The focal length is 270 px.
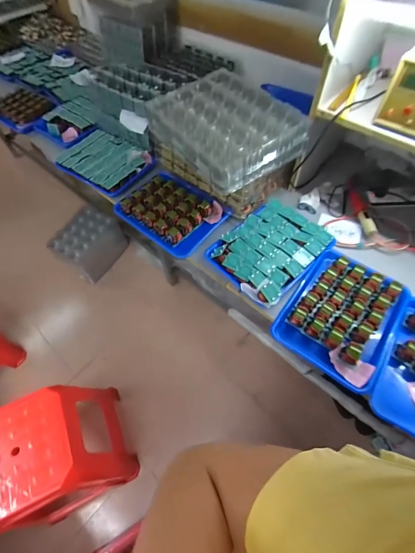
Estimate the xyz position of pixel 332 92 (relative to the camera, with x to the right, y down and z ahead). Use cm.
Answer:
(34.7, -51.1, 76.0)

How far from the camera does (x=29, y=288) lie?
1.64 meters

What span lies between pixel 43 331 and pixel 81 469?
1020 mm

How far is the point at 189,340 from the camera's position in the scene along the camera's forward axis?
157.9 cm

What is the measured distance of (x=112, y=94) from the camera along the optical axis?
1.03 m

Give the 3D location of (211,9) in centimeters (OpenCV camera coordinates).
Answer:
(1.7, -117.2, 120.4)

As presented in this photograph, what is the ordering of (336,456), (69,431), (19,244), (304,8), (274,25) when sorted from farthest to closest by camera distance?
(19,244), (274,25), (304,8), (69,431), (336,456)

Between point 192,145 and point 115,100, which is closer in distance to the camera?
point 192,145

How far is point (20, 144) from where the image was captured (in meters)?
2.22

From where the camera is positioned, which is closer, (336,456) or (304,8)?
(336,456)

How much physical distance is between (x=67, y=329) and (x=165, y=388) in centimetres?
68.0

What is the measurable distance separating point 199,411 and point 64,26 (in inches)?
104.53

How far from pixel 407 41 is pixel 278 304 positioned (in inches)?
32.43

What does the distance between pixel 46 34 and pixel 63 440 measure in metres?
2.43

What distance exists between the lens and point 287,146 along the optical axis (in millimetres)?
763

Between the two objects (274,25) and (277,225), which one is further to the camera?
(274,25)

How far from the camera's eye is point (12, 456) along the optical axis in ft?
2.60

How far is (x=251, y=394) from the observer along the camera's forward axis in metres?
1.31

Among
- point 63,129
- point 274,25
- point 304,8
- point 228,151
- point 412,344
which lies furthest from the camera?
point 63,129

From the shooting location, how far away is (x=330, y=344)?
66.7cm

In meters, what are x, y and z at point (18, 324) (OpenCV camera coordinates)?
(-1.106, 0.282, 1.607)

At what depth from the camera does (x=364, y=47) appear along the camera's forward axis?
78.4cm

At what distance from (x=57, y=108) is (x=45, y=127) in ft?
0.42
